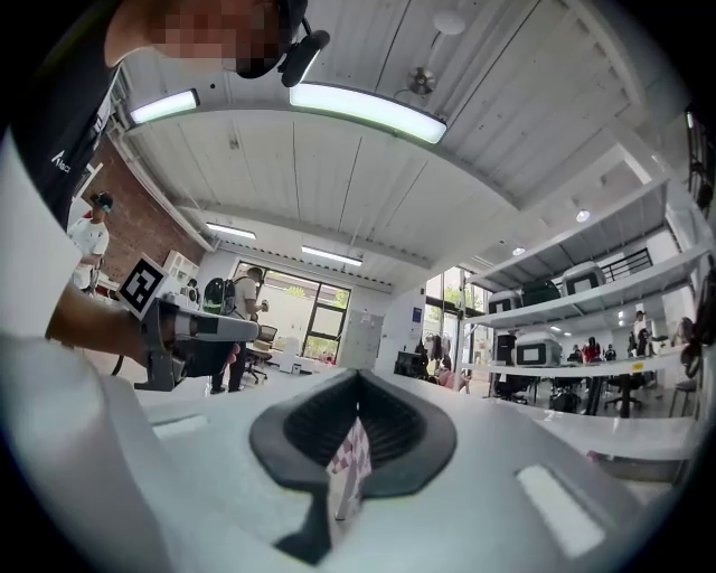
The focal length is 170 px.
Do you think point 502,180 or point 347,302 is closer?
point 502,180

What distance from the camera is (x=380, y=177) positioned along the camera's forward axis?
1.87 meters

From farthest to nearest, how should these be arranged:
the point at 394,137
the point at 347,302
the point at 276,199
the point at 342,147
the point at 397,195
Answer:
1. the point at 347,302
2. the point at 276,199
3. the point at 397,195
4. the point at 342,147
5. the point at 394,137

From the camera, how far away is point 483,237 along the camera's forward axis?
2.11m

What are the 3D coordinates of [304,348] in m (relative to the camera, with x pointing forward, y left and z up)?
(4.072, 1.393, -1.596)

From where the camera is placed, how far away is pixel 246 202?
2646 mm

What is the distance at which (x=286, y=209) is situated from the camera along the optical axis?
2.72m

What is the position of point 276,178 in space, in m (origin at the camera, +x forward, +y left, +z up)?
(2.105, 1.215, 1.590)

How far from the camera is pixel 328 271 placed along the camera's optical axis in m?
4.61

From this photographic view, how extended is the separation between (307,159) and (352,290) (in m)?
3.33

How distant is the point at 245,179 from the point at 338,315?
11.835 ft

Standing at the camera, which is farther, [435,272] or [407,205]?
[435,272]

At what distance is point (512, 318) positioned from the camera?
1.08 metres

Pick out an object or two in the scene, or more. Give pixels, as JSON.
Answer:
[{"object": "tablecloth", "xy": [348, 458]}]

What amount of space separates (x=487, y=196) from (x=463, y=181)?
37.7 centimetres

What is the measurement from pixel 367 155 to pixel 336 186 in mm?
661

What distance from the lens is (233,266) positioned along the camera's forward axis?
3.94 metres

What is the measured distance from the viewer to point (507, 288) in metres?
1.52
